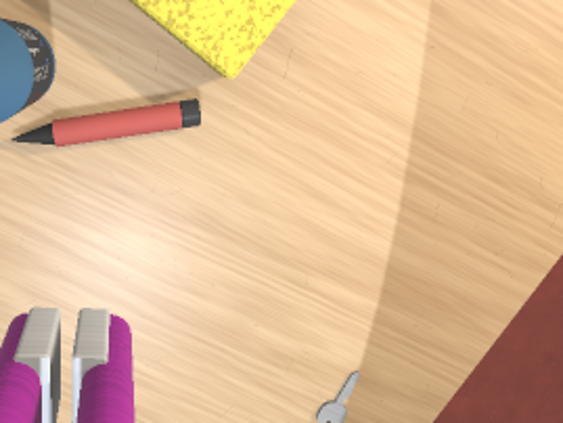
1. Find the distance between the point at (333, 191) and the camera.
A. 45.1 cm
B. 25.5 cm
A
2. Work out how far the marker at (116, 124) is from the camera's viewpoint.
A. 67.6 cm
B. 38.5 cm
C. 21.9 cm
B
3. Depth ordering question: the point at (74, 164) in front of the point at (532, 344) relative to the camera?
A. Yes
B. No
A
4. What distance is the point at (229, 30) from the camera at?
A. 37.3 cm
B. 20.7 cm
A
5. Find the distance between the point at (352, 28) and the camera.
A. 42.5 cm
B. 25.6 cm
A
